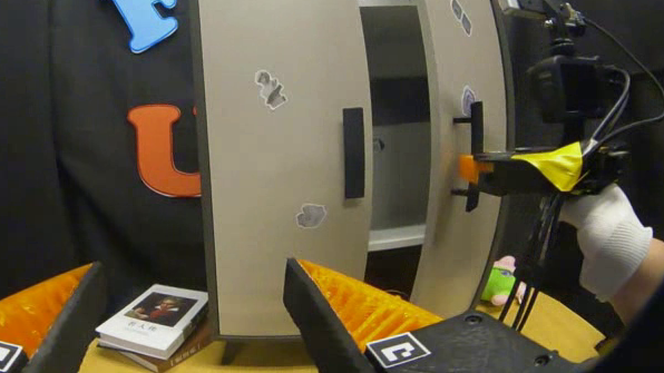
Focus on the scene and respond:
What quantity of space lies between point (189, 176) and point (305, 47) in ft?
2.048

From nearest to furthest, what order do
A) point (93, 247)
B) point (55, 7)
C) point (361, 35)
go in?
1. point (361, 35)
2. point (55, 7)
3. point (93, 247)

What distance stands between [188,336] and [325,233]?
0.449 meters

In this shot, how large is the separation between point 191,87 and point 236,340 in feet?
2.406

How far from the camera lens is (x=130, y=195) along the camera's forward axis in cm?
92.4

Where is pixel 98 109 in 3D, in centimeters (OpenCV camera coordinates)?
(-65.0, -23.2, 82.3)

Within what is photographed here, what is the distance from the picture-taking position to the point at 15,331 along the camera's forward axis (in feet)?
0.232

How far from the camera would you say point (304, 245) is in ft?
1.864

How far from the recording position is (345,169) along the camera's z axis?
1.702 ft

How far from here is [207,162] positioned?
495 millimetres

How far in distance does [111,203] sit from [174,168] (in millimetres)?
241

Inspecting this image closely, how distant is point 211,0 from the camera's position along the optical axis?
426mm

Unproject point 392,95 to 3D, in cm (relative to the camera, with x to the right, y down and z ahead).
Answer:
(14.3, -21.7, 76.6)

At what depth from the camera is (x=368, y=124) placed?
1.720 ft

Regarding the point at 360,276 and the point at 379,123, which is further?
the point at 379,123

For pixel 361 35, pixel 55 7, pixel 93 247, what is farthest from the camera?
pixel 93 247

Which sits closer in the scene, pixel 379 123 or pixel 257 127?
pixel 257 127

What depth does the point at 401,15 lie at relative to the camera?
55.5 centimetres

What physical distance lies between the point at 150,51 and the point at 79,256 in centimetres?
79.7

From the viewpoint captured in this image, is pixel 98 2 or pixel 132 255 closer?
pixel 98 2

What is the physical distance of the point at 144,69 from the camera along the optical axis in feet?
2.719

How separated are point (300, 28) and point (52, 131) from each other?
0.847m

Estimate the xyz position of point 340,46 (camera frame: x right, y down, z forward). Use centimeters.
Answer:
(2.2, -22.5, 48.5)
